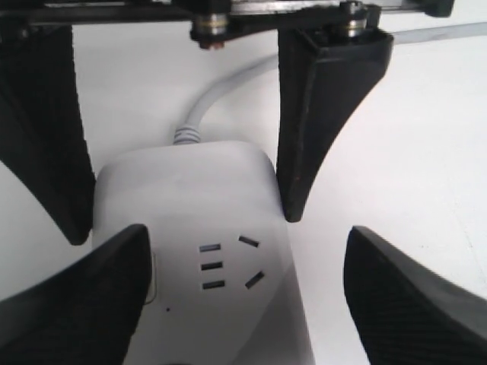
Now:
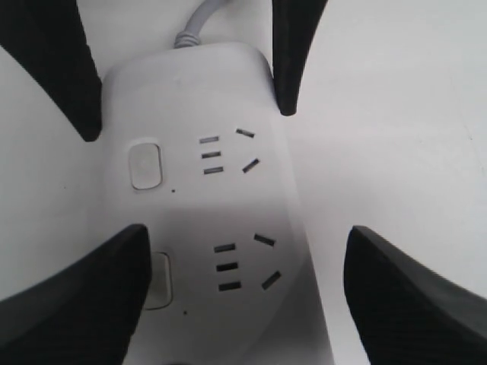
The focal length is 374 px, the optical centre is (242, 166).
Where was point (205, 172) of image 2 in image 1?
[203, 288]
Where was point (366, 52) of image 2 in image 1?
[368, 150]
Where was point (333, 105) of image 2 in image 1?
[336, 204]
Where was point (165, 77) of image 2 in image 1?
[164, 177]
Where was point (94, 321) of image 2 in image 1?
on the gripper
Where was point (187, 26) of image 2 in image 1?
[188, 118]
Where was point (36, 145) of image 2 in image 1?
[16, 239]
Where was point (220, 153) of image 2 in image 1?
[220, 267]
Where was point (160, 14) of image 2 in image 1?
[160, 100]
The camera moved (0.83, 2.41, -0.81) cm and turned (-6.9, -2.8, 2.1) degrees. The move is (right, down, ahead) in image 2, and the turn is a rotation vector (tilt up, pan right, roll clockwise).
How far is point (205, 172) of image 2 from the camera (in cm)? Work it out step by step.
Same point in image 1: (203, 288)
Lens distortion: small
Without the rotation = (203, 288) rotated by (6.9, 2.8, -2.1) degrees = (226, 240)
Disparity in y = 240 - 172 = 68 px
Pixels from centre = 240 - 166 = 74 px
Depth = (focal length * move down - pixels from centre * move ahead) / disparity = (374 * 2.41 - 74 * (-0.81)) / 68 = (901.34 - (-59.94)) / 68 = 961.28 / 68 = 14.1 cm
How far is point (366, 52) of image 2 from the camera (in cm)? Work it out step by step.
Same point in image 1: (368, 150)
Lens distortion: small
Without the rotation = (368, 150) rotated by (6.9, 2.8, -2.1) degrees = (389, 99)
Disparity in y = 99 - 52 = 47 px
Pixels from centre = 99 - 166 = -67 px
Depth = (focal length * move down - pixels from centre * move ahead) / disparity = (374 * 2.41 - (-67) * (-0.81)) / 47 = (901.34 - 54.27) / 47 = 847.07 / 47 = 18.0 cm
